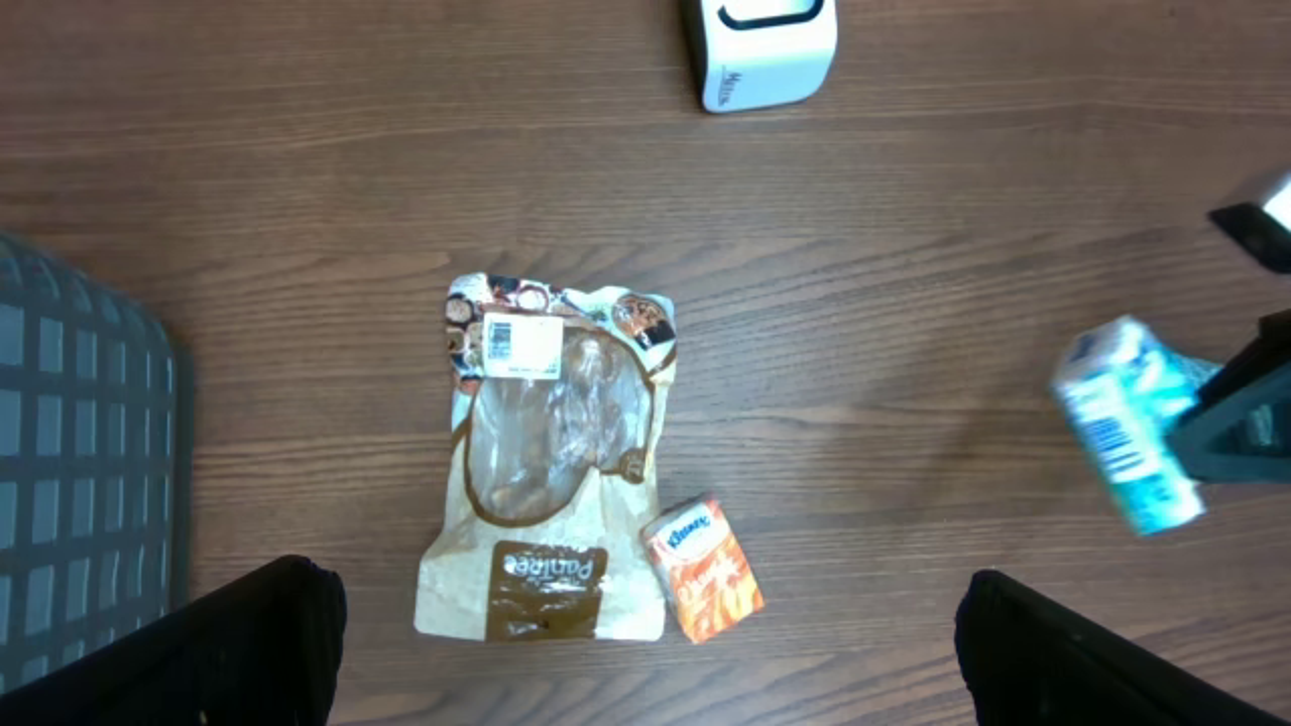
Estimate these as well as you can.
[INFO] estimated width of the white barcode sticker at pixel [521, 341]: 49 mm
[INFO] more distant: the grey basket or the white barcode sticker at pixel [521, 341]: the white barcode sticker
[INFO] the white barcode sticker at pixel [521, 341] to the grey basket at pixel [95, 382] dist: 212 mm
